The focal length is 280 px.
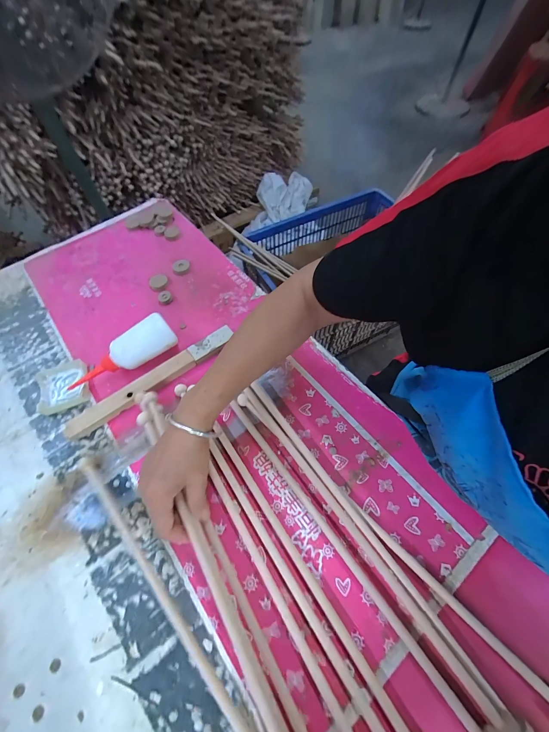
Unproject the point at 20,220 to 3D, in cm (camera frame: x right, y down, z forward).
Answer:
(-118.7, -68.2, 128.8)

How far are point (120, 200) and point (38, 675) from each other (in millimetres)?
1426

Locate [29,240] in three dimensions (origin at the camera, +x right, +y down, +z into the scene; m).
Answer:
(-1.212, -0.622, 1.364)

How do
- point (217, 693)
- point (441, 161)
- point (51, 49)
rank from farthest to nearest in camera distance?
point (441, 161)
point (51, 49)
point (217, 693)

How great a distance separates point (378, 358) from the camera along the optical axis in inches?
44.04

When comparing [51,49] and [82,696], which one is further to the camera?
[51,49]

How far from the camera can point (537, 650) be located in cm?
28.9

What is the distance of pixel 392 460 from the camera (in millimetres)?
386

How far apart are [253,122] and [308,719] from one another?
1894mm

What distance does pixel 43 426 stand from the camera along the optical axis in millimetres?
428

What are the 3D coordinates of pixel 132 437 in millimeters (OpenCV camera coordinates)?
(-214, 108, 415)

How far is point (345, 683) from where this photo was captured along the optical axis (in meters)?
0.284

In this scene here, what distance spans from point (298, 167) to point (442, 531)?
1.894m

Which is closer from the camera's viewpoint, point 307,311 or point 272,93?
point 307,311

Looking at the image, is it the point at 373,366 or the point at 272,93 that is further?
the point at 272,93

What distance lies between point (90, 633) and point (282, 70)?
2.021 metres

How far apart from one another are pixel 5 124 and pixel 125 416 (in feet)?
3.681

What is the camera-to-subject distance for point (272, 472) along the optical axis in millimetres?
386

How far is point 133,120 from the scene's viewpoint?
3.385ft

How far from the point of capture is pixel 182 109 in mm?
1104

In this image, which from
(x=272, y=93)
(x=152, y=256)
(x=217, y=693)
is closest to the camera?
(x=217, y=693)

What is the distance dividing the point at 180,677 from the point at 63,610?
156 millimetres

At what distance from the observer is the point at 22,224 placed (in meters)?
1.304
